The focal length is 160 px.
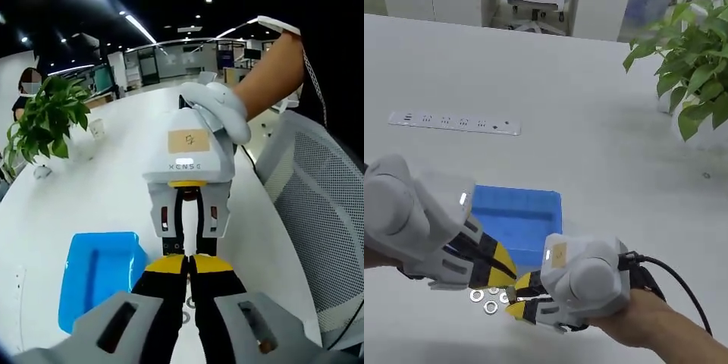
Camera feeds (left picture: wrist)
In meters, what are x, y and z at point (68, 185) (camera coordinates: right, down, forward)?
(-0.353, 0.010, 0.408)

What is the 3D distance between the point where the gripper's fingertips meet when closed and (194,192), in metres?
0.07

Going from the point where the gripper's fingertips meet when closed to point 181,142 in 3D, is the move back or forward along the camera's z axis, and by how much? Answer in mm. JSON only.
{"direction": "back", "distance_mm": 18}

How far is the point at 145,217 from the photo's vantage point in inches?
11.45

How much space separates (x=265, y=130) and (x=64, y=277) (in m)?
2.44

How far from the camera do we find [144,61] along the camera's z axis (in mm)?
4841

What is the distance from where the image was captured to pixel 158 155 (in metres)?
0.10

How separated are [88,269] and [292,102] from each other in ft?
6.98

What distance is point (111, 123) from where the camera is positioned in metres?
0.77

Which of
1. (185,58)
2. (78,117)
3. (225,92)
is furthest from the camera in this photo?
(185,58)

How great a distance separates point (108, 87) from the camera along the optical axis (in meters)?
1.33

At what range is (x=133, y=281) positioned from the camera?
0.17 m

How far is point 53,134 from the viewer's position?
35.4cm

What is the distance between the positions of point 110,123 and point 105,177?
0.52 meters

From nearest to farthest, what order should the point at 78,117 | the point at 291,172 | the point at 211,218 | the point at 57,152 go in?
the point at 211,218 < the point at 291,172 < the point at 57,152 < the point at 78,117

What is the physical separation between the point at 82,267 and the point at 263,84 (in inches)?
15.54

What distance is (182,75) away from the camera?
5.31 metres

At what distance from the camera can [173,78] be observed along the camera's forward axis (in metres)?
5.38

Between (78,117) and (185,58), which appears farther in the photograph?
(185,58)

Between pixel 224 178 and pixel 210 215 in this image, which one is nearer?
pixel 224 178

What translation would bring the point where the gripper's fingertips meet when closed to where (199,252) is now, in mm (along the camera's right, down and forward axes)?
(11, 18, 47)

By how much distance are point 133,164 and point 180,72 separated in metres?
6.38

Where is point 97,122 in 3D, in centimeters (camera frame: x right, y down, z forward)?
(-36.3, -25.4, 58.3)

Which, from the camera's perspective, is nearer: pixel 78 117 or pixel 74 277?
pixel 74 277

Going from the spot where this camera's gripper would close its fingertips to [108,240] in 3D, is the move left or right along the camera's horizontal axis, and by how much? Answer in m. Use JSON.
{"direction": "left", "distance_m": 0.121}

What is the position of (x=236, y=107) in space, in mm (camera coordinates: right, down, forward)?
(36, -49, 92)

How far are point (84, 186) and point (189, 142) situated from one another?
1.336ft
